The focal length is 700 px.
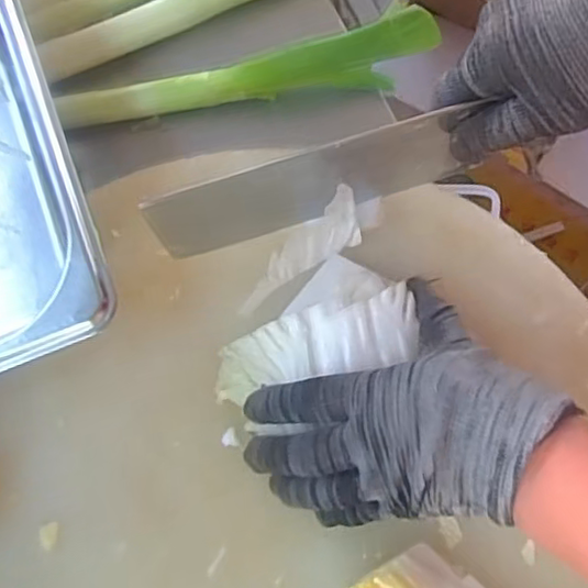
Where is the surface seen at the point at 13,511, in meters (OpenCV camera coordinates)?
(-0.161, 0.125, 0.411)

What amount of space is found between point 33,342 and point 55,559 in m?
0.132

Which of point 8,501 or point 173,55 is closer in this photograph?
point 8,501

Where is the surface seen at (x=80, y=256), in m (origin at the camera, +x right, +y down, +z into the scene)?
(-0.112, -0.020, 0.372)

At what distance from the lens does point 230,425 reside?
414mm

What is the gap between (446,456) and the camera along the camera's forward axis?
1.113 feet

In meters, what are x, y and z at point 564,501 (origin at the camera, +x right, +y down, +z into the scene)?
(0.118, 0.090, 0.306)

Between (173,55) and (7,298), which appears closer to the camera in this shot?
(7,298)

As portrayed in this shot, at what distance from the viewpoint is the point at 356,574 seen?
395 millimetres

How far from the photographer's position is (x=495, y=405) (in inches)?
13.09

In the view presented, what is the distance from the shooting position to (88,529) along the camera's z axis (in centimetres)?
40.8

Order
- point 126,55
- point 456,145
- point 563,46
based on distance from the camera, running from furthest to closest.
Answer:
point 126,55, point 456,145, point 563,46

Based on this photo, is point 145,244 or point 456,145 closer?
point 456,145

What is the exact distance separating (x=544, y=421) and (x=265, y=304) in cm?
17.7

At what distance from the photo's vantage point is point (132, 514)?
40.9 centimetres

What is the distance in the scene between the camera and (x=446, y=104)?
0.348 m

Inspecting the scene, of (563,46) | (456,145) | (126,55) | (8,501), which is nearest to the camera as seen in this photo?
(563,46)

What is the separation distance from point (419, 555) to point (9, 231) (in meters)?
0.309

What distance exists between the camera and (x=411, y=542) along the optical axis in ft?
1.297

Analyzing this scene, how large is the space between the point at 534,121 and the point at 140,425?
27.6cm

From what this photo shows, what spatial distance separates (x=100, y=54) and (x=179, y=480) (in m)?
0.289

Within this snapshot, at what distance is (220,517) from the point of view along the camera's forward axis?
0.407 meters

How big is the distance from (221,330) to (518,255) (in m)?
0.183
